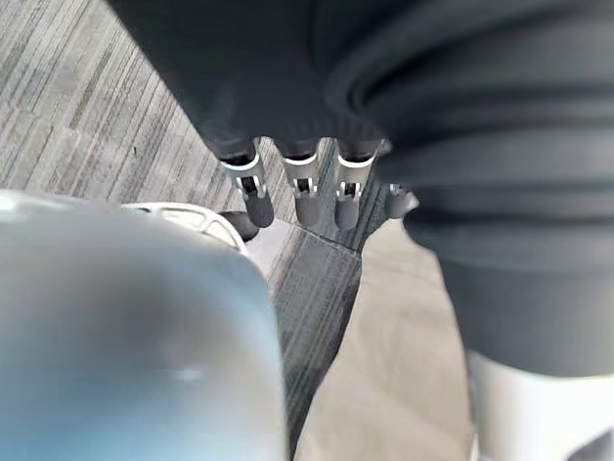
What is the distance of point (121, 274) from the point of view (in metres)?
0.113

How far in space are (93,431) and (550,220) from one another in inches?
4.63

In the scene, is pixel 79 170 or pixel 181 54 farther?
pixel 79 170

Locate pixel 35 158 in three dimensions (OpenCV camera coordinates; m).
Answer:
(-0.423, -0.112, 0.480)

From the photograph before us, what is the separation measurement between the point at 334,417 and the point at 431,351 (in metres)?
0.175

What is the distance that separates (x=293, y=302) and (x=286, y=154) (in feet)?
1.542

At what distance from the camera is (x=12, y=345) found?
0.081 m

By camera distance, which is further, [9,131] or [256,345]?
[9,131]

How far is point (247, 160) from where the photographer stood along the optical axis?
12.7cm

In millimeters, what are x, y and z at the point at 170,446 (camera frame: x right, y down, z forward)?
(-43, 68, 93)

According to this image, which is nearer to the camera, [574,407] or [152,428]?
[574,407]

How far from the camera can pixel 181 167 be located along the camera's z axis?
53.5cm

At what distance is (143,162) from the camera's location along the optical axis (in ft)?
1.703

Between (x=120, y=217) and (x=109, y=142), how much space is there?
1.554 ft

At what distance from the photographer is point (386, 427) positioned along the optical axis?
0.320 m

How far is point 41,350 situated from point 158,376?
0.033 metres

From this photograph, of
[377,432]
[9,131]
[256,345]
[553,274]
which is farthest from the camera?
[9,131]

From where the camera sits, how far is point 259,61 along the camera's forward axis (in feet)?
0.220

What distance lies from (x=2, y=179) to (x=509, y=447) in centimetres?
66.1

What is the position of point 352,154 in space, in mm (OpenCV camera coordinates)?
(20, -34, 132)

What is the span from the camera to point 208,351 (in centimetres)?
12.0

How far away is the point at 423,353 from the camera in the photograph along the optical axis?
0.319m

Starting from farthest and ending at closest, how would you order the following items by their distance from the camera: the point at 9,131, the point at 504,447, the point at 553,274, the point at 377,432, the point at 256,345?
the point at 9,131 > the point at 377,432 > the point at 256,345 > the point at 504,447 > the point at 553,274
